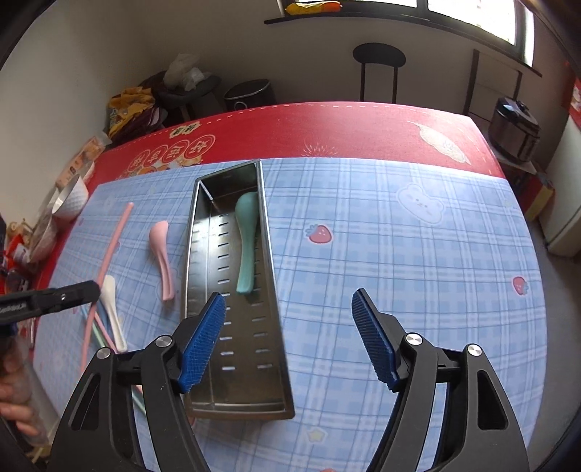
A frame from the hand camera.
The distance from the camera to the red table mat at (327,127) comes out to 0.356 metres.
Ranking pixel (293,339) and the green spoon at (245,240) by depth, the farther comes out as the green spoon at (245,240).
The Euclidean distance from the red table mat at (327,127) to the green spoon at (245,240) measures 0.253 metres.
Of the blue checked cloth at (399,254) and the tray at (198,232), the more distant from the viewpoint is the tray.
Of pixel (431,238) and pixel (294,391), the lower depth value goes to pixel (294,391).
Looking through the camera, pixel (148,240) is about 0.303 metres away.
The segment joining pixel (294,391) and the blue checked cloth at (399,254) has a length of 0.171 metres.
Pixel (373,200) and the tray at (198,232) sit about 0.215 metres from each other.
